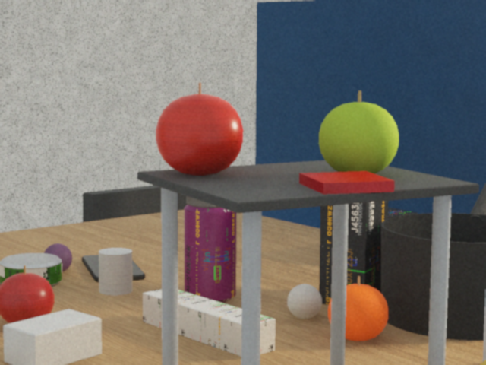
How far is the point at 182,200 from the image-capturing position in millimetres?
2692

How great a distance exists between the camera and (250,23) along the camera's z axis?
4992mm

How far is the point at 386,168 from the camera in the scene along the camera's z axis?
956 mm

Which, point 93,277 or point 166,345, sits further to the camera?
point 93,277

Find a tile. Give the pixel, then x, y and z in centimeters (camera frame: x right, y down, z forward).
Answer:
[346, 182], at (8.1, 0.0, 80.1)

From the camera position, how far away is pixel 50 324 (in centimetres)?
107.9

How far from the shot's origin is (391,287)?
1.228m

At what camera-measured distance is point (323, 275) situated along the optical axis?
132.4 centimetres

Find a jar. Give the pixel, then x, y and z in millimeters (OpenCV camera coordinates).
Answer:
[209, 251], at (-42, 88, 1310)

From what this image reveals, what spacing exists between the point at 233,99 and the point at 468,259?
3.882 m

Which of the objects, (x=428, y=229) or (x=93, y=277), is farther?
(x=93, y=277)

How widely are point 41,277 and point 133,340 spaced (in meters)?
0.141

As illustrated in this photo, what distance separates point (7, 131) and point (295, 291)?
3.420m

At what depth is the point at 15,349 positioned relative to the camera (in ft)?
3.496

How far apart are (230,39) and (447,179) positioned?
13.547 ft

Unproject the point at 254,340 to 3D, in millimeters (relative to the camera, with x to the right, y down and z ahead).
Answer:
(9, 122, 789)

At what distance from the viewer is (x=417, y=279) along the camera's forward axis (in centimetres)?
118.9

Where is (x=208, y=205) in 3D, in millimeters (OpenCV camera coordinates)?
(-44, 30, 1304)

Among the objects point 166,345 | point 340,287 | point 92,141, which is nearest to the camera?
point 166,345
